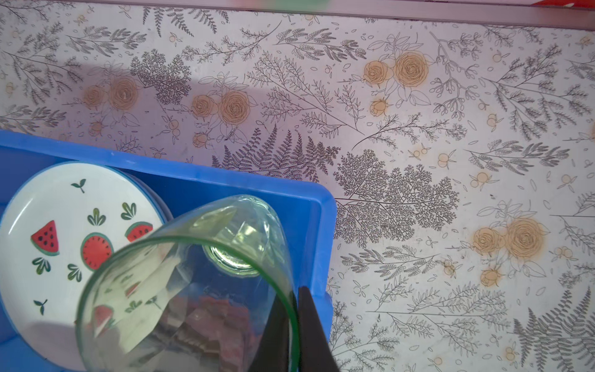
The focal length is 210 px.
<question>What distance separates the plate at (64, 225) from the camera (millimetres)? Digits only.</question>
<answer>231</answer>
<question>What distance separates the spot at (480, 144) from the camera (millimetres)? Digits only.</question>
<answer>241</answer>
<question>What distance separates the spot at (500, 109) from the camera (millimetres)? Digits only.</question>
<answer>240</answer>
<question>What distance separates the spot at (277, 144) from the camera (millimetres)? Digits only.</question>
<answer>256</answer>
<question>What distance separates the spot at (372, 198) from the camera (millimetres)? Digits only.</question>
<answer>247</answer>
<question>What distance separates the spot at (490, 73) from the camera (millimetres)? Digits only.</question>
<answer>241</answer>
